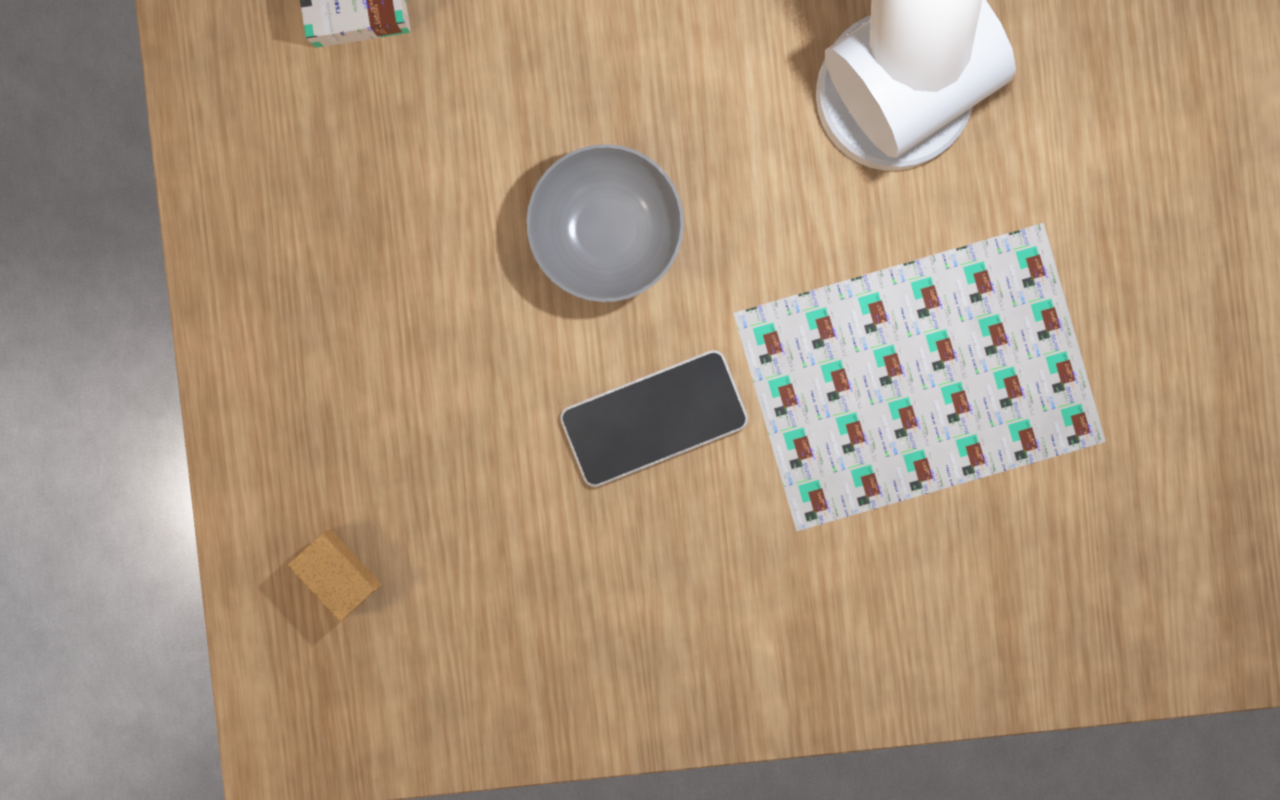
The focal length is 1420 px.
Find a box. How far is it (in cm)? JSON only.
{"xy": [334, 574], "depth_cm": 128.2}
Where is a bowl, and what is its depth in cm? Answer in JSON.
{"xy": [605, 223], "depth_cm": 130.6}
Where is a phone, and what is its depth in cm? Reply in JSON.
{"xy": [654, 418], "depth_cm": 130.5}
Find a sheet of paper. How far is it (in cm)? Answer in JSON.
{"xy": [919, 377], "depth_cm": 131.2}
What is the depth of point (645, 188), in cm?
129.3
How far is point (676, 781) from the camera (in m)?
2.26
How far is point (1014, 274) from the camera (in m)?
1.31
